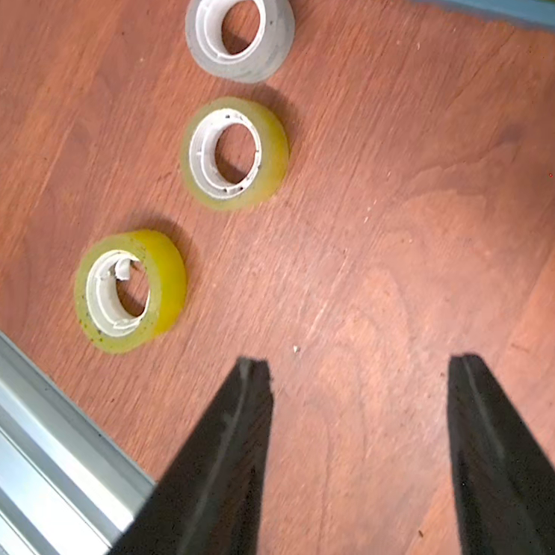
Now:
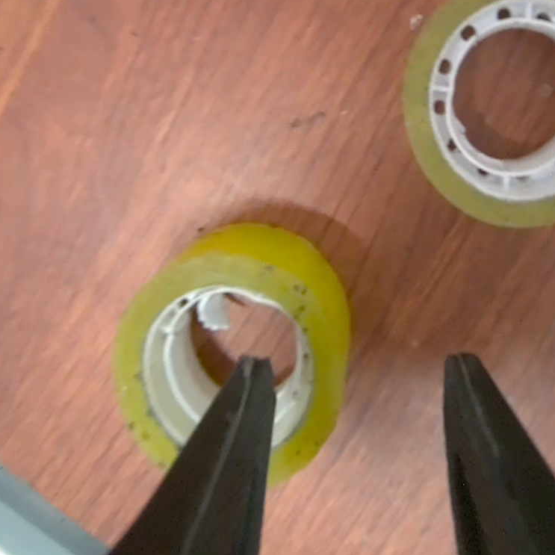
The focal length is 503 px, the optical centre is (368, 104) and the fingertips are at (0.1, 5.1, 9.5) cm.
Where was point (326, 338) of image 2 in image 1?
[166, 279]
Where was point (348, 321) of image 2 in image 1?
[184, 274]
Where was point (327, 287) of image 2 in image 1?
[166, 254]
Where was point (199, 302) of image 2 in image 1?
[115, 265]
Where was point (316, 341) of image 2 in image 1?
[161, 280]
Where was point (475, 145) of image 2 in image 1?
[223, 176]
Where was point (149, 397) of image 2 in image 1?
[87, 308]
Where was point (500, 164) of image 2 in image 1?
[233, 184]
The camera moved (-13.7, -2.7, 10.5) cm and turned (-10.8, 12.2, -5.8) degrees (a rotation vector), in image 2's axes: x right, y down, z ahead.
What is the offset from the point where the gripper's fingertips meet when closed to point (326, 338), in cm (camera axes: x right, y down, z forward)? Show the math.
Same point in image 1: (166, 279)
Lens distortion: small
With the camera's turn undone = (166, 279) rotated by (10.8, -12.2, 5.8) degrees = (27, 164)
Shift in x = 27 - 326 = -299 px
Pixels from centre = 27 - 368 = -341 px
Depth = (focal length · move right - pixels from centre · move ahead) / shift = (503 · (-13.7) - (-341) · 10.5) / (-299) = (-6891.1 - (-3580.5)) / (-299) = -3310.6 / (-299) = 11.1 cm
Right of the camera ≈ -0.9 cm
Down from the camera ≈ 4.8 cm
From the fingertips = (right, down, depth) - fingertips = (-0.9, 4.8, 11.1) - (0.1, 5.1, 9.5) = (-1.0, -0.3, 1.6) cm
Between the fingers? no
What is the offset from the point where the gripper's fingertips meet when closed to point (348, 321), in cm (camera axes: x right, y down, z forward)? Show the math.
Same point in image 1: (184, 274)
Lens distortion: small
With the camera's turn undone = (184, 274) rotated by (10.8, -12.2, 5.8) degrees = (48, 160)
Shift in x = 48 - 348 = -300 px
Pixels from centre = 48 - 368 = -320 px
Depth = (focal length · move right - pixels from centre · move ahead) / shift = (503 · (-13.7) - (-320) · 10.5) / (-300) = (-6891.1 - (-3360)) / (-300) = -3531.1 / (-300) = 11.8 cm
Right of the camera ≈ -0.4 cm
Down from the camera ≈ 4.7 cm
From the fingertips = (right, down, depth) - fingertips = (-0.4, 4.7, 11.8) - (0.1, 5.1, 9.5) = (-0.5, -0.4, 2.3) cm
Between the fingers? no
